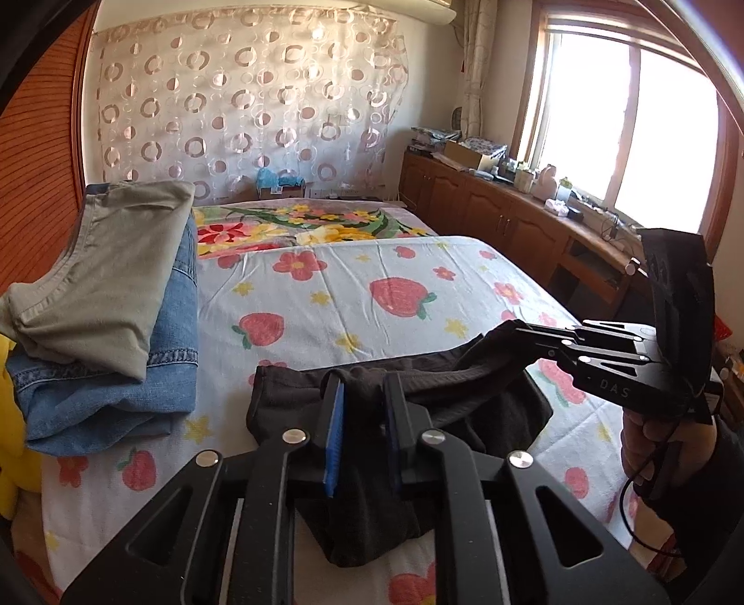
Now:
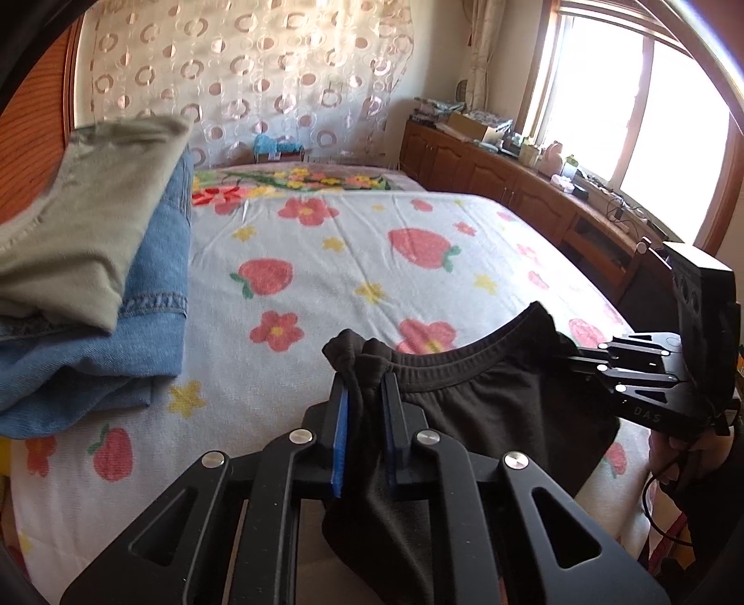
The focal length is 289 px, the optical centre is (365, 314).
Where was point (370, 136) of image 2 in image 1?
[369, 168]
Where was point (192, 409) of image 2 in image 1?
[203, 437]
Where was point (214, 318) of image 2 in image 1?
[220, 365]
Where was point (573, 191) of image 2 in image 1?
[567, 214]
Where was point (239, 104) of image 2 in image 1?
[241, 138]
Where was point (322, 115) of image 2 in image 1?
[322, 148]
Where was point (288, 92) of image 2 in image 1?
[288, 126]
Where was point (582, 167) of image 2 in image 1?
[576, 188]
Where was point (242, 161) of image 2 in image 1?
[245, 196]
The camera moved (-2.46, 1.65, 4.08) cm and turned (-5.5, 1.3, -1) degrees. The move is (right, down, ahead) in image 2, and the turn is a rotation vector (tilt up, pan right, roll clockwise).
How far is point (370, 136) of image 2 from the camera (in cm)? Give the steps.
In image 1: (369, 168)
Lens distortion: too large to triangulate
Estimated depth ≈ 170.2 cm
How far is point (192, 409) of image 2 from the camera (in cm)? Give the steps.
In image 1: (203, 437)
Lens distortion: too large to triangulate
Estimated depth ≈ 12.7 cm
